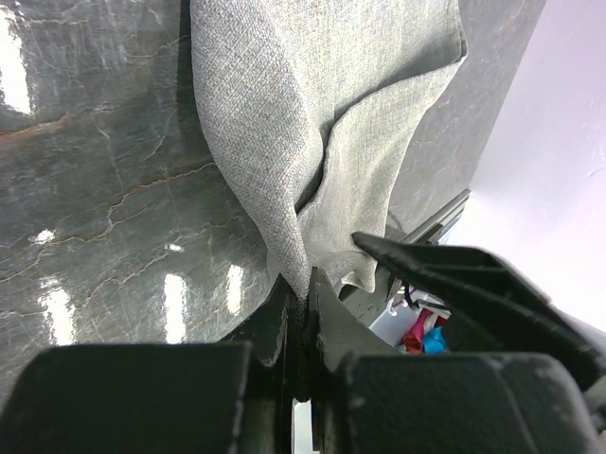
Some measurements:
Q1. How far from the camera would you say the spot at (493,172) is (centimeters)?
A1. It's 76.2 cm away.

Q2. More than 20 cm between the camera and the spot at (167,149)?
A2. No

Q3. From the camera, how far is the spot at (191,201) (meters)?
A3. About 0.160 m from the camera.

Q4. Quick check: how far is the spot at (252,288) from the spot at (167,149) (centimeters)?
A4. Roughly 11.7 cm in a straight line.

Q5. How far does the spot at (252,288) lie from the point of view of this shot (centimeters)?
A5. 23.3 cm, roughly.

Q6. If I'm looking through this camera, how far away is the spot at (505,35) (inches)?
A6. It's 18.9 in away.

